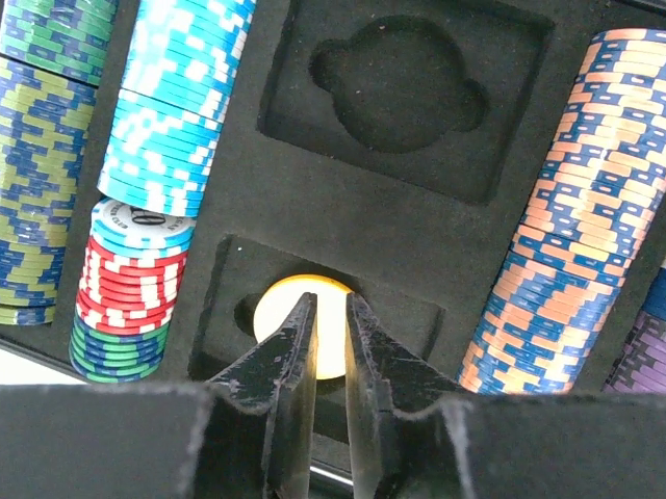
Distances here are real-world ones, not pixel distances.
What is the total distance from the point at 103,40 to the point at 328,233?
0.364 ft

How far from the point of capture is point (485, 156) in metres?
0.167

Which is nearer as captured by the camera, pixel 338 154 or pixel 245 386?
pixel 245 386

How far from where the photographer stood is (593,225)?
14.1 cm

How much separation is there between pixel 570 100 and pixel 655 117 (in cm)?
2.6

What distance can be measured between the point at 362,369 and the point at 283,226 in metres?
0.095

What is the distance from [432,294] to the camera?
16.8cm

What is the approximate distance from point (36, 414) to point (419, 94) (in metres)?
0.170

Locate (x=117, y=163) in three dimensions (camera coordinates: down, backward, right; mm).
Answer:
(-30, -159, -77)

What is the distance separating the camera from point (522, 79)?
16.1 centimetres

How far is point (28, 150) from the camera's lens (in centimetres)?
16.5

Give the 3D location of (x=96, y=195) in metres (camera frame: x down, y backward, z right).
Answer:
(-0.021, -0.179, -0.094)

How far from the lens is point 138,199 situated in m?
0.159

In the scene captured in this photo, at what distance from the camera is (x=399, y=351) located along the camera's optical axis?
0.094 m

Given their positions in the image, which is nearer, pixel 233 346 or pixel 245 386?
pixel 245 386

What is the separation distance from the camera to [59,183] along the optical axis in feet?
0.569

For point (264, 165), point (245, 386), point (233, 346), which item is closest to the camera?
point (245, 386)

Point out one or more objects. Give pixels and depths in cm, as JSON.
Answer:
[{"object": "clover-shaped pocket", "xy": [401, 94], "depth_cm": 17.6}]
